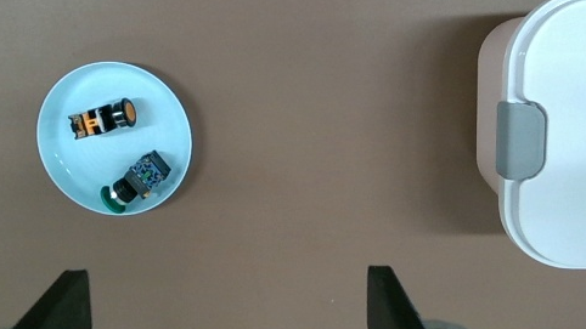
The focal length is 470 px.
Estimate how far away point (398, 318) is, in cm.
11.6
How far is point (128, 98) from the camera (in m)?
0.540
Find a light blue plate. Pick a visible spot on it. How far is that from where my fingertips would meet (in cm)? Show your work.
Where the fingertips would meet: at (232, 276), depth ≈ 16.4 cm
Light blue plate: at (85, 165), depth ≈ 57.3 cm
Forward = object depth − fingertip depth = 57.3 − 16.4 = 40.9 cm
Right of the fingertips ≈ -20.4 cm
Down from the fingertips ≈ 2.0 cm
Total distance = √(forward² + right² + down²) = √(40.9² + (-20.4)² + 2.0²) = 45.7 cm
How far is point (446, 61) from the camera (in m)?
0.524
